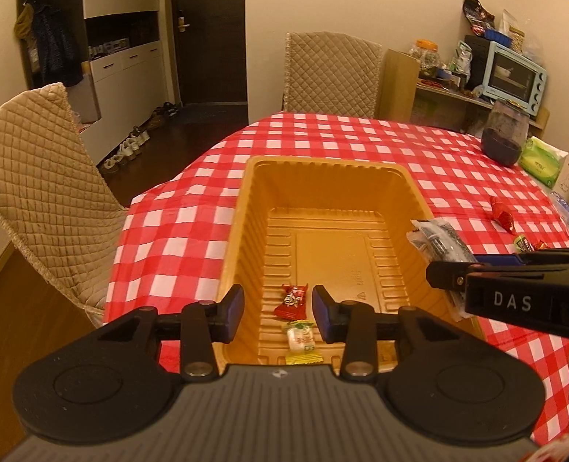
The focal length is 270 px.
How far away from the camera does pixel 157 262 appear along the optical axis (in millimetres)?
294

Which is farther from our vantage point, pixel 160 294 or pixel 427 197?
pixel 427 197

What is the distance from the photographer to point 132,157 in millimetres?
1927

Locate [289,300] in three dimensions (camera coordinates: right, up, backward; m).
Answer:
(0.005, -0.065, -0.250)

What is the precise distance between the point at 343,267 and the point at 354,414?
0.258 metres

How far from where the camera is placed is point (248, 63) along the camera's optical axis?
48.30 inches

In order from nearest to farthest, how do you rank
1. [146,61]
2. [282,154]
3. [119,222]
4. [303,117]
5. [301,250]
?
1. [301,250]
2. [282,154]
3. [303,117]
4. [119,222]
5. [146,61]

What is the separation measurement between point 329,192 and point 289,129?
0.896 ft

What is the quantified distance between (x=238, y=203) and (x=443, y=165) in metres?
0.449

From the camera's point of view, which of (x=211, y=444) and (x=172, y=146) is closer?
(x=211, y=444)

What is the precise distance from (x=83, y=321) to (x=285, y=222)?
1.177m

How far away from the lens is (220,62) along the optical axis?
2532 millimetres

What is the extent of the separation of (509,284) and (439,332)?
41 millimetres

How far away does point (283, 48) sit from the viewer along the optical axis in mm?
1162

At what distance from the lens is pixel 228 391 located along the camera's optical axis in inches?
2.08

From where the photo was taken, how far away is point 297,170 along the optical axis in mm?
340

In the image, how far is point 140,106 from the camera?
2.166m

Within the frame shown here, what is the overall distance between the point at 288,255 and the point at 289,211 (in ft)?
0.246

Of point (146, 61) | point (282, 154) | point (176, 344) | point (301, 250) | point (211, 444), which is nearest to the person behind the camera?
point (211, 444)

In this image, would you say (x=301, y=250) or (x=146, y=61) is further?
(x=146, y=61)

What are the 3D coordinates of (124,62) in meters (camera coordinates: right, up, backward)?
(-1.386, 1.457, -1.738)

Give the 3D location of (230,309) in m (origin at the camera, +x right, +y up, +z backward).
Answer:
(-0.021, -0.031, -0.104)

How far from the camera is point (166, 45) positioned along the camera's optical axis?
225.1cm
